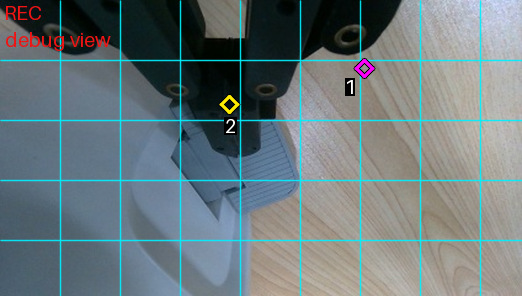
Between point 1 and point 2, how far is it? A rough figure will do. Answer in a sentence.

The distance separating point 2 and point 1 is roughly 68 millimetres.

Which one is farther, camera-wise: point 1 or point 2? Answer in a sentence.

Checking point 1 against point 2, the farther from the camera turns out to be point 1.

